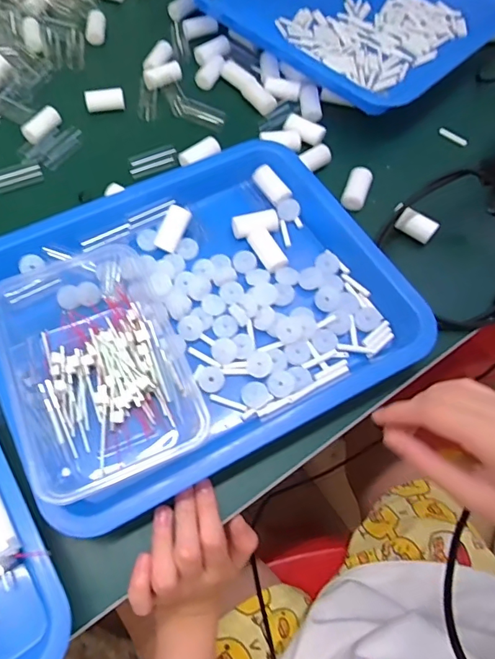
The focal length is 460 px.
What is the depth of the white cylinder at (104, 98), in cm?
51.2
